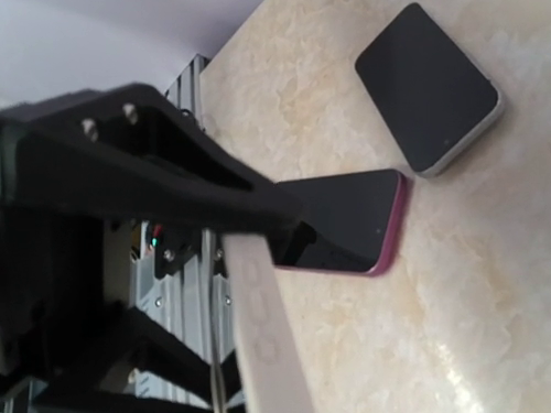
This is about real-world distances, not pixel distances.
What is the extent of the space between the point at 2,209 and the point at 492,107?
0.26 metres

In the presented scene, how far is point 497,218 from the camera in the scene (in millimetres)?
289

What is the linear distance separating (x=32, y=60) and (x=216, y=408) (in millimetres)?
659

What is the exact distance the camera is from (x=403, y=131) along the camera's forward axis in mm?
356

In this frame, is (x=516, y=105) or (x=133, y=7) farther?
(x=133, y=7)

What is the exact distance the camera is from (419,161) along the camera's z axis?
1.095ft

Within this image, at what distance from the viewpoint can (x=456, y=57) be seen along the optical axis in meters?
0.34

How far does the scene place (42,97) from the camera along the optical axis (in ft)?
2.50

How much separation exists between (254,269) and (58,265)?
0.09 metres

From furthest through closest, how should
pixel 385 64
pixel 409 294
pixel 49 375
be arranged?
pixel 385 64
pixel 409 294
pixel 49 375

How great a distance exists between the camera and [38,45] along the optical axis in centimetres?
68.8

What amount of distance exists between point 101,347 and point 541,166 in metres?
0.23

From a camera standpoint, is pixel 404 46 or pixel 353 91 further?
pixel 353 91

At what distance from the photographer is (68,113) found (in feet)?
0.49

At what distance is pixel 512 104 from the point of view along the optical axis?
1.008ft

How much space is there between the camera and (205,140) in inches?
6.94

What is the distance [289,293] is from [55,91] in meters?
0.53

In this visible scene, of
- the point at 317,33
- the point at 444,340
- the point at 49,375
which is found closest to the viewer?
the point at 49,375

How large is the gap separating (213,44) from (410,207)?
46.6cm

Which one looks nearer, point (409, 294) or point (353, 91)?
point (409, 294)

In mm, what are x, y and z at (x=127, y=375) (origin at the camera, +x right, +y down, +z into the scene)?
(-57, 65, 208)

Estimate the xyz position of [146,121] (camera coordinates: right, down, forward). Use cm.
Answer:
(-4.2, -2.7, 17.8)

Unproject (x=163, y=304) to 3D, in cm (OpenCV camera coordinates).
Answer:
(-10.9, 9.5, 53.8)
